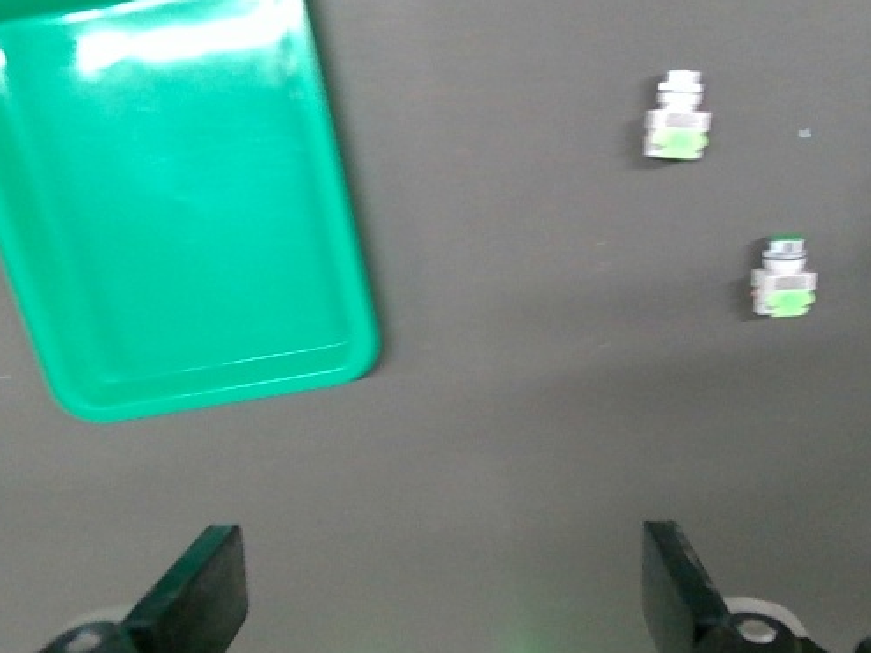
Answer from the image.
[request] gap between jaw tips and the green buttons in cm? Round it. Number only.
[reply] 42
